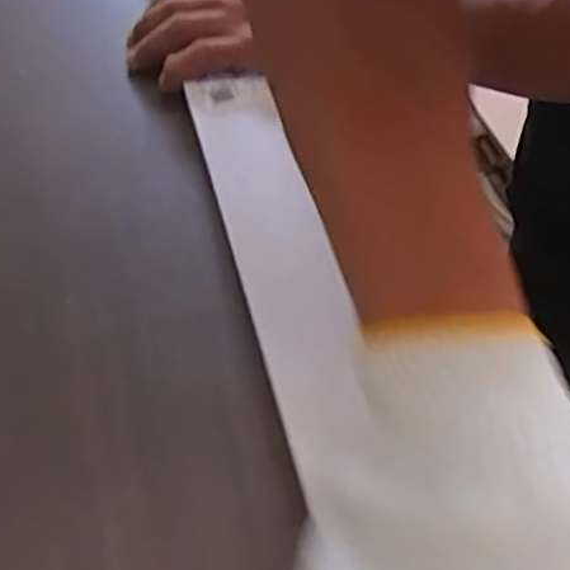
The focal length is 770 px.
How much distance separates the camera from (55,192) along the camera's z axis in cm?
44.7

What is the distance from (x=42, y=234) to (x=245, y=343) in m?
0.141

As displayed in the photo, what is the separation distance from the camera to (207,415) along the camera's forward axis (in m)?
0.346

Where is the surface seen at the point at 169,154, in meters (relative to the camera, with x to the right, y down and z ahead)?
(-0.069, -0.079, 0.465)

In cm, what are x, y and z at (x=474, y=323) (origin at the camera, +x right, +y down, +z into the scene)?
(6.3, 1.2, 25.5)

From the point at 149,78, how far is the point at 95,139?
5.6 centimetres

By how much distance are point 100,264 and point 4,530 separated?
0.462 feet

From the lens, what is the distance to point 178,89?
1.580 ft

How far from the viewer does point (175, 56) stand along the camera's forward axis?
47.3cm

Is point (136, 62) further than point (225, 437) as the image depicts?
Yes

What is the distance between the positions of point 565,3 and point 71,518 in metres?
0.310

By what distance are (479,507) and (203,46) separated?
1.094ft

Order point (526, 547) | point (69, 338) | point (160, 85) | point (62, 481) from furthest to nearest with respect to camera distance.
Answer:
point (160, 85)
point (69, 338)
point (62, 481)
point (526, 547)

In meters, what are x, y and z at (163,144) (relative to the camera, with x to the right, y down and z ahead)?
(-0.073, -0.086, 0.470)

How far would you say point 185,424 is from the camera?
34.6cm

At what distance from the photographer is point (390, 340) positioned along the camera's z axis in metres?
0.270

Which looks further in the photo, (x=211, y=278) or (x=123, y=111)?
(x=123, y=111)

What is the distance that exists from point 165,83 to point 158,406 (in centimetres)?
22.3

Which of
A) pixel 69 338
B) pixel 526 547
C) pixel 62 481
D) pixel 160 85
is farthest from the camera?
pixel 160 85

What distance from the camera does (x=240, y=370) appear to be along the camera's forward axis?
1.171 feet

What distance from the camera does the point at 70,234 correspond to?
429mm

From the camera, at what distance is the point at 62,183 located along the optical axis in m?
0.452

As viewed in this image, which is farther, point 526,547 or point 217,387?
point 217,387
